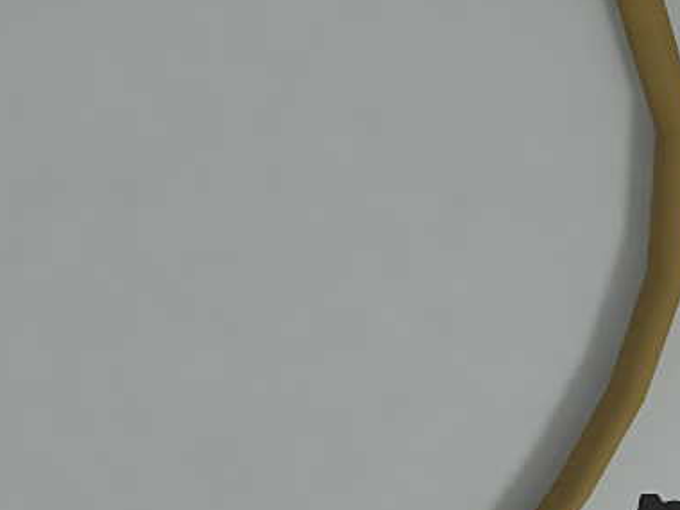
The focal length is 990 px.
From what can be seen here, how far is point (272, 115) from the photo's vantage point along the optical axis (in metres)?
0.159

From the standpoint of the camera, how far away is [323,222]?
16.7 cm

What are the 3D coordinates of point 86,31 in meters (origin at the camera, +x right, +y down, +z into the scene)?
(-0.040, -0.035, 0.151)

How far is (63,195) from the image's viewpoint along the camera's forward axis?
0.161 m

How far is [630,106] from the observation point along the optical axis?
0.164m

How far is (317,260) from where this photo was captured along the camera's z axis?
0.555 feet

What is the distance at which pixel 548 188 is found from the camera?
0.552ft

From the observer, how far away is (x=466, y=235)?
17.0 cm

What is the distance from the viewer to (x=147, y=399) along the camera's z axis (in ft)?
0.578

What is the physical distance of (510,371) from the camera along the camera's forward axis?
0.592ft
